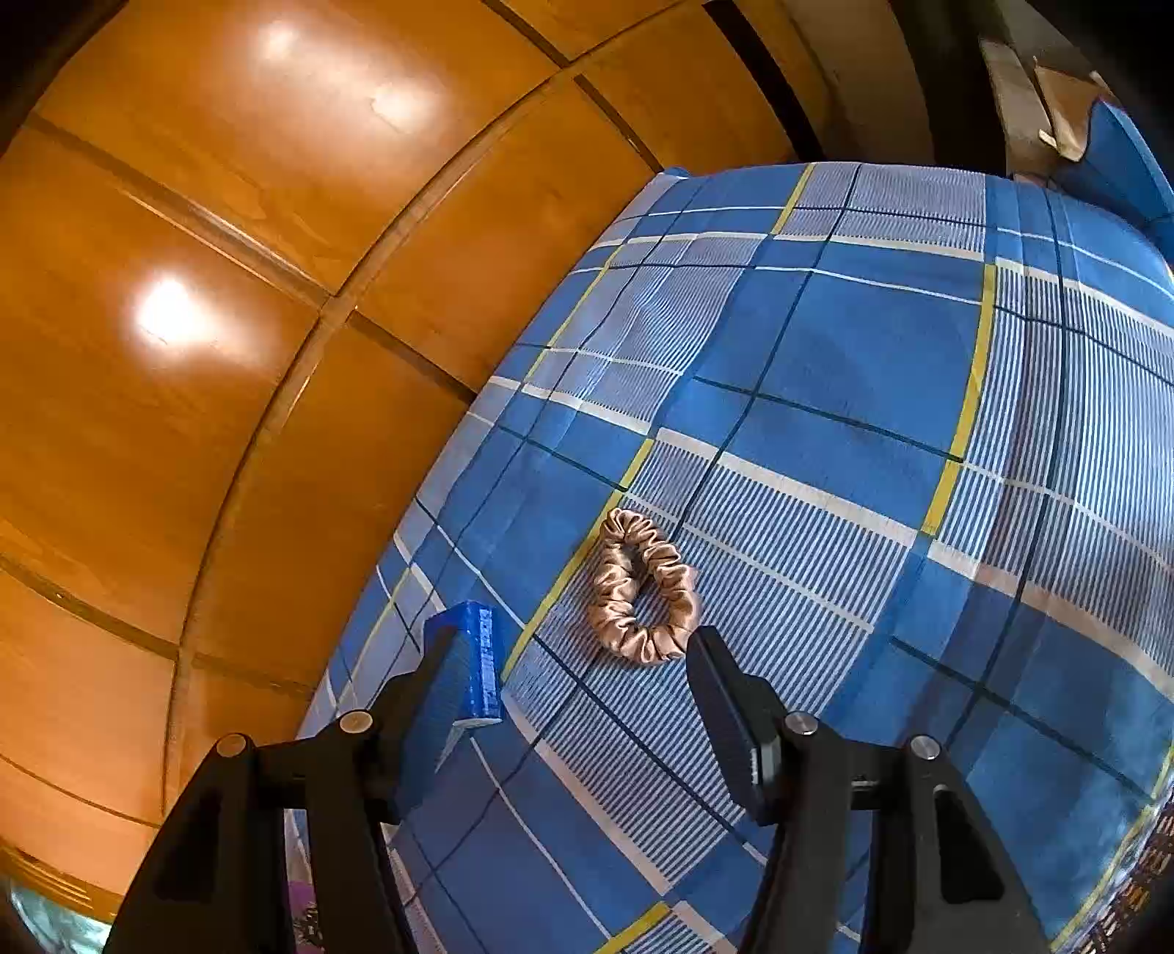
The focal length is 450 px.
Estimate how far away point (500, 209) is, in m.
0.37
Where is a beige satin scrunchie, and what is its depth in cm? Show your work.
Location: (663, 566)
Edges: (634, 662), (659, 530)
Size in pixels = sqrt((659 - 634)^2 + (662 - 530)^2) = 134 px
True size ≈ 6.1 cm
Depth = focal length * true size / size in pixels = 450 * 6.1 / 134 = 20.5 cm
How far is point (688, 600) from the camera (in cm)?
18.8
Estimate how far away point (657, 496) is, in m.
0.23
